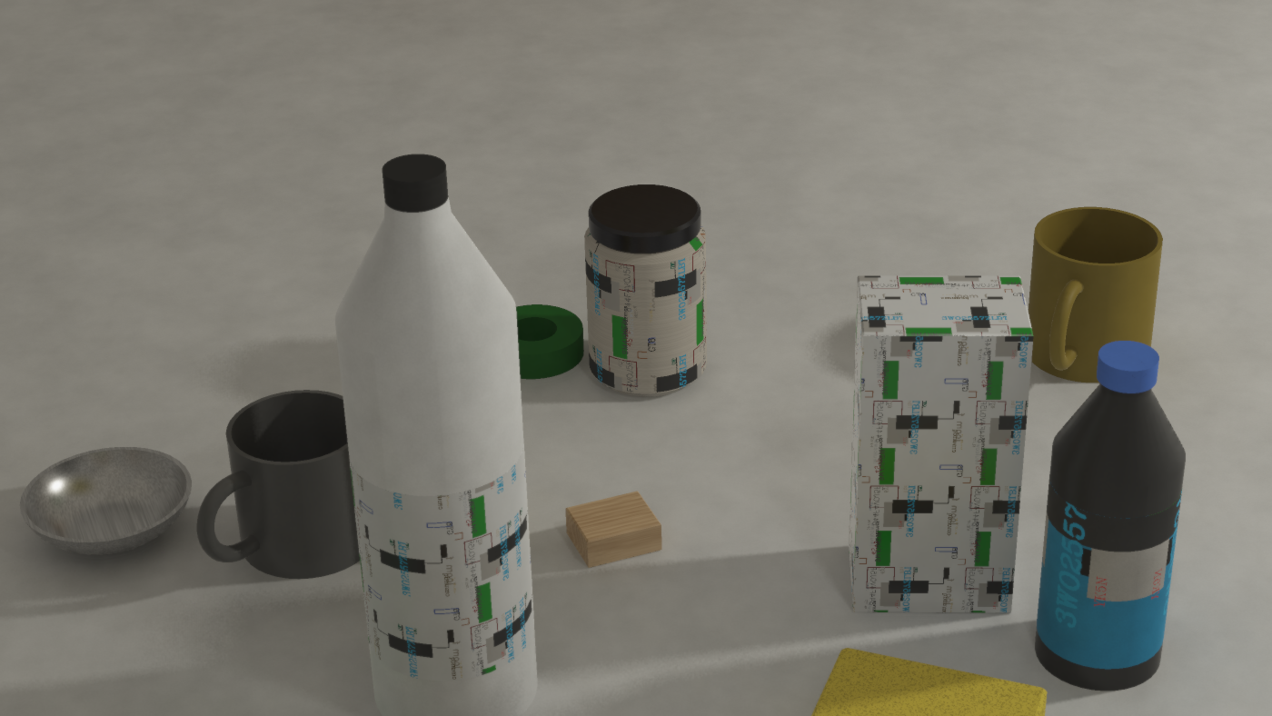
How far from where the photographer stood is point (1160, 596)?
1173 mm

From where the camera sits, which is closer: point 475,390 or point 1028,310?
point 475,390

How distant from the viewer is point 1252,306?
1.541 m

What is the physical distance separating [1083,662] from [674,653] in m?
0.220

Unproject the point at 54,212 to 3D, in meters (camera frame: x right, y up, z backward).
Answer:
(-0.443, 0.111, -1.705)

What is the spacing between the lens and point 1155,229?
1.456 meters

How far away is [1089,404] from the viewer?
113.9cm

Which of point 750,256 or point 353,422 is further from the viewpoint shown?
point 750,256

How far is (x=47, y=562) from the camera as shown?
1.314 meters

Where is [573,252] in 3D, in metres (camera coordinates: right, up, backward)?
(-0.045, 0.077, -1.631)

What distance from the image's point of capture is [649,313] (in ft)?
4.656

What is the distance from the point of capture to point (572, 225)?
166.7cm

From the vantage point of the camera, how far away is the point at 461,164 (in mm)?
1760

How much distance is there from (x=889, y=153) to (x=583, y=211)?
255mm

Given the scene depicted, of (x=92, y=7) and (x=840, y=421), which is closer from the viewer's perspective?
(x=840, y=421)

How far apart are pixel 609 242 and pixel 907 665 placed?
0.364m

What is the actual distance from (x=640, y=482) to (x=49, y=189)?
0.622 meters
